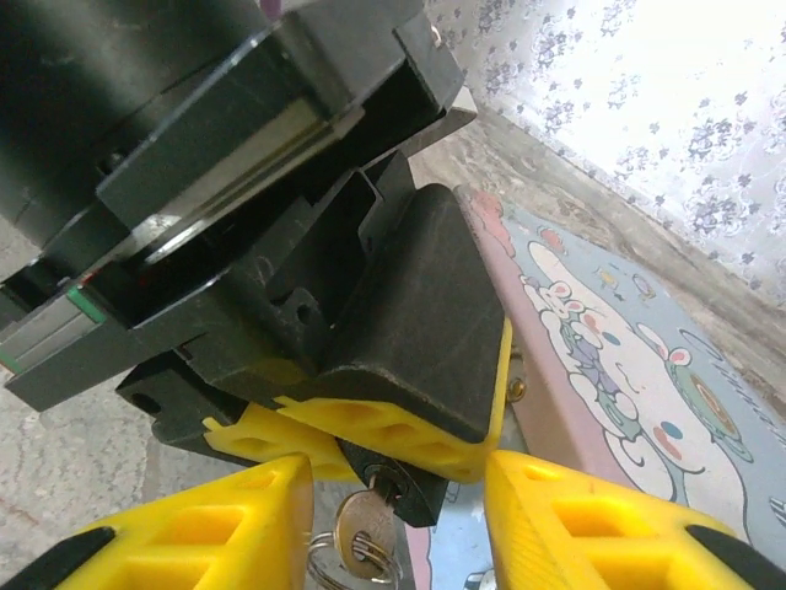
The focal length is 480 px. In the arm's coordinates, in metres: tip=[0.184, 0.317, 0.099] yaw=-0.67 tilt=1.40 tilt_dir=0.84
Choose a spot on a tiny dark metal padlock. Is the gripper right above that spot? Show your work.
Tiny dark metal padlock: at (396, 486)
Where the gripper would land: (400, 476)
Error right in the image ≈ 0.002 m
Error up in the image ≈ 0.003 m
Image right, in the arm's axes = (cos(yaw), sin(yaw)) = (cos(-0.67), sin(-0.67)) = (0.784, -0.621)
Image up, in the arm's axes = (-sin(yaw), cos(yaw)) = (0.621, 0.784)
Move = error right · image right + error up · image up = 0.002 · (0.784, -0.621) + 0.003 · (0.621, 0.784) = (0.003, 0.001) m
New position = tip + move = (0.184, 0.317) + (0.003, 0.001) = (0.187, 0.318) m
Length of the move = √(0.003² + 0.001²) = 0.003 m
Lined up (within 0.02 m)? 0.003 < 0.02, so yes
